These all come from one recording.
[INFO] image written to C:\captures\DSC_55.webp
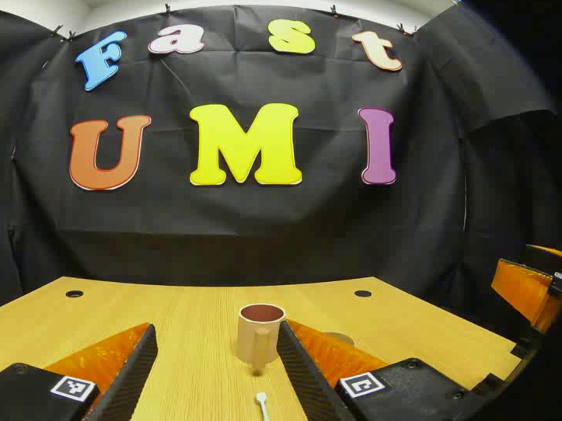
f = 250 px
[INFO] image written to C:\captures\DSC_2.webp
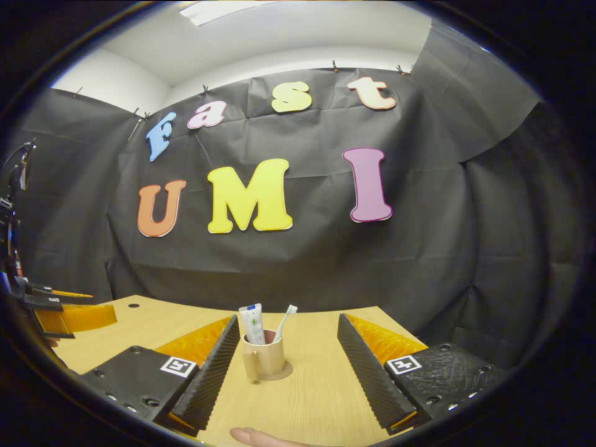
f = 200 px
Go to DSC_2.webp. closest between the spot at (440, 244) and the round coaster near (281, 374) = round coaster near (281, 374)
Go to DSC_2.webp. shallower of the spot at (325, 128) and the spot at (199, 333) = spot at (199, 333)
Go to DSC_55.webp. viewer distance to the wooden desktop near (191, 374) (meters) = 0.265
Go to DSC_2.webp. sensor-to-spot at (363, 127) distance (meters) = 0.716
